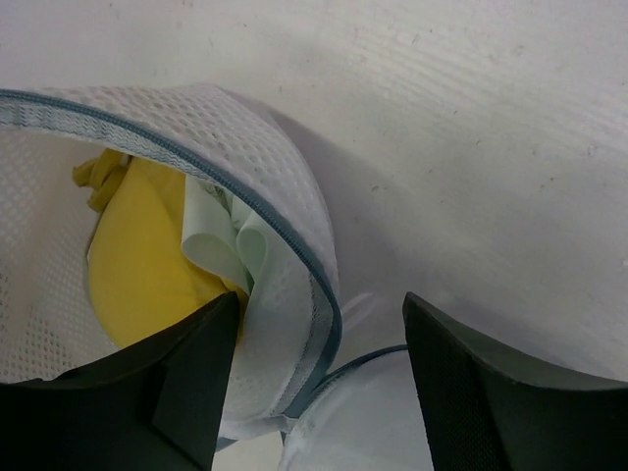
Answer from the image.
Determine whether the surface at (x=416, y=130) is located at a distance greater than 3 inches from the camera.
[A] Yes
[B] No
[A]
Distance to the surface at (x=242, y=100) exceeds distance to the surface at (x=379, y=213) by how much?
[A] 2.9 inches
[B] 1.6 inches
[B]
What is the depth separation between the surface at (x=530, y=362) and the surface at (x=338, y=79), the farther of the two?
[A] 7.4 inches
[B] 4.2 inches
[B]
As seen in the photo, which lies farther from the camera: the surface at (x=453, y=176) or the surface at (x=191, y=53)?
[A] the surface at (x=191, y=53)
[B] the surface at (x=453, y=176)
[A]
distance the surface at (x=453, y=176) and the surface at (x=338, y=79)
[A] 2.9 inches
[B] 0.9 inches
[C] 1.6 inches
[A]
